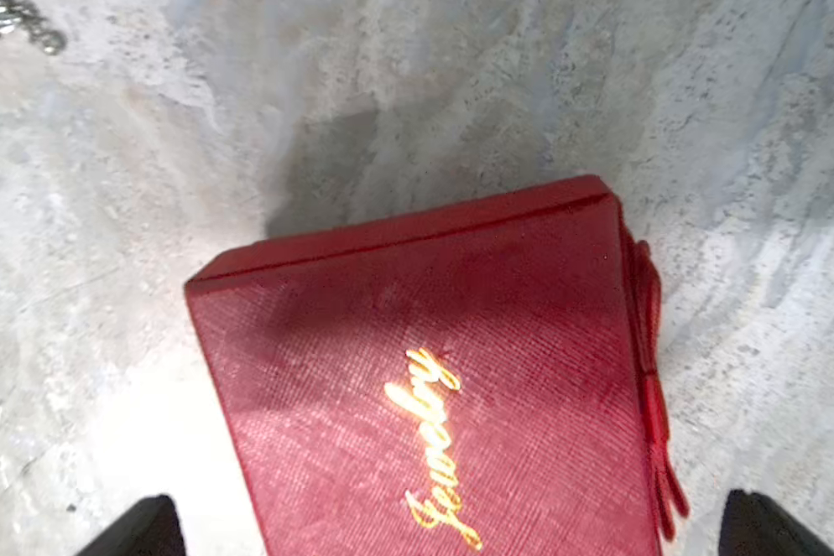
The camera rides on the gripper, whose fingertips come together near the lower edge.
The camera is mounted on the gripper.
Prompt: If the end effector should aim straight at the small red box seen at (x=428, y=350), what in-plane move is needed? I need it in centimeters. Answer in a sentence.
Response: The gripper is lined up with the small red box seen at (x=428, y=350) once it moves 0.3 cm to the left and 1.3 cm up.

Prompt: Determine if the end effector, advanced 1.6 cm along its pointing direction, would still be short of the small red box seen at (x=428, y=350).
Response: Yes.

